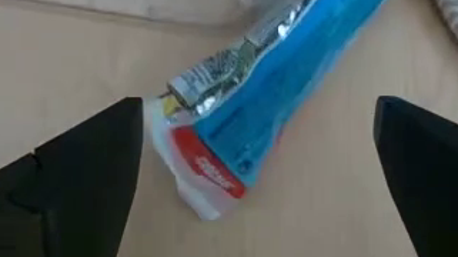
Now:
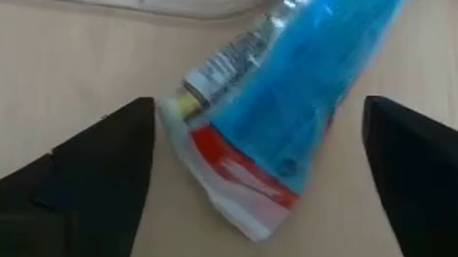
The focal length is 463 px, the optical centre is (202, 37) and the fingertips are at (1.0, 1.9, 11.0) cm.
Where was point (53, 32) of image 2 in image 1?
[75, 37]
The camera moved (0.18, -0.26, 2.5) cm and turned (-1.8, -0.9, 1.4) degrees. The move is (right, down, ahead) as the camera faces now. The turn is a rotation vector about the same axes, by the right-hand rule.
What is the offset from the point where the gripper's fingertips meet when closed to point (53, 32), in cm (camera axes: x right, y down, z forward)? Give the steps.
Match in image 1: (75, 37)
Lens distortion: small
With the camera's turn undone = (75, 37) rotated by (1.8, 0.9, -1.4) degrees = (83, 25)
Parallax in x = 83 − 53 = 30 px
Pixels from centre = 83 − 202 = -119 px
Depth = (focal length × move right − pixels from centre × move ahead) / parallax = (463 × 0.18 − (-119) × 2.5) / 30 = (83.34 − (-297.5)) / 30 = 380.84 / 30 = 12.7 cm
Right of the camera = (x − centre x) × depth / focal length = (53 − 202) × 12.7 / 463 = -4.1 cm
Down from the camera = (y − centre y) × depth / focal length = (32 − 37) × 12.7 / 463 = -0.1 cm
Offset = (right, down, depth) − fingertips = (-4.1, -0.1, 12.7) − (1.0, 1.9, 11.0) = (-5.1, -2.0, 1.7) cm
If I closed now, would that point be between the fingertips? no
